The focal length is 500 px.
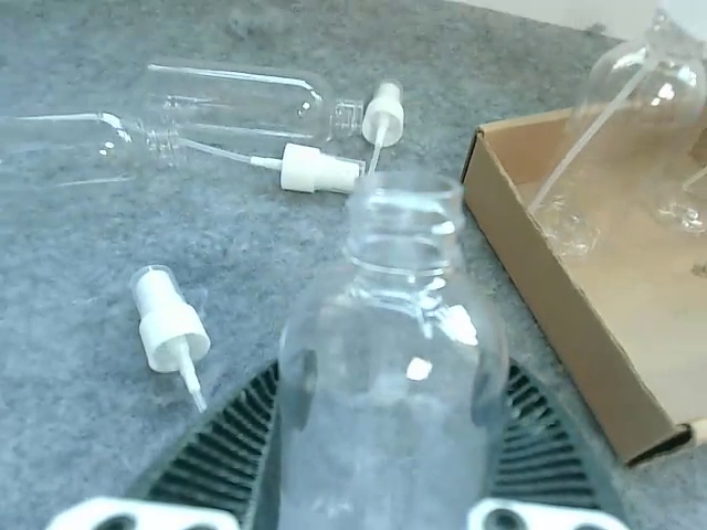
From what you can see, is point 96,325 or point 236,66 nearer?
point 96,325

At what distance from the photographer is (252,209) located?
253 mm

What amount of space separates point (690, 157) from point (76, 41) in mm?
398

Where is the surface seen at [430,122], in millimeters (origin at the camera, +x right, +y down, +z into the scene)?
(39, -88, 305)

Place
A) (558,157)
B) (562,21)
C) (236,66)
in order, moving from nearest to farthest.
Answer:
(558,157) < (236,66) < (562,21)

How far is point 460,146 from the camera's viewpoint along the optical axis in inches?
11.52

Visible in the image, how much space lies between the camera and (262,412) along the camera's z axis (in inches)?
4.00

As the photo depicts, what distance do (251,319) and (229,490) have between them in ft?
0.444

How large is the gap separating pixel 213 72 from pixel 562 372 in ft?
0.894

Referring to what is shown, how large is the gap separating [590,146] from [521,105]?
0.426 feet

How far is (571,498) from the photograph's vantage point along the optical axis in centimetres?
8.1

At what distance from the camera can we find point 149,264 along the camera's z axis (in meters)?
0.228

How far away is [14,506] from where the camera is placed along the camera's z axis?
16.5 centimetres

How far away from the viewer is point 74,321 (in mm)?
208

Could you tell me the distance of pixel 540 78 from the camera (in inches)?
13.36

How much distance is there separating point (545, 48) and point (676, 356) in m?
0.248

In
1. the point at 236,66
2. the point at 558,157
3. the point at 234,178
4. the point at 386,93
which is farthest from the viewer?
the point at 236,66

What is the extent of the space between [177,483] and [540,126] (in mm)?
223

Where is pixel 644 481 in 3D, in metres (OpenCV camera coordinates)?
(0.102, 0.079, 0.183)

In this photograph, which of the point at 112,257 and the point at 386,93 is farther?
the point at 386,93

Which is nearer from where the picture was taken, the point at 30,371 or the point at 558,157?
the point at 30,371

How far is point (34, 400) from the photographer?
0.187 meters

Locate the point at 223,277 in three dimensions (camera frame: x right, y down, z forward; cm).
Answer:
(-6.5, 0.5, 22.6)
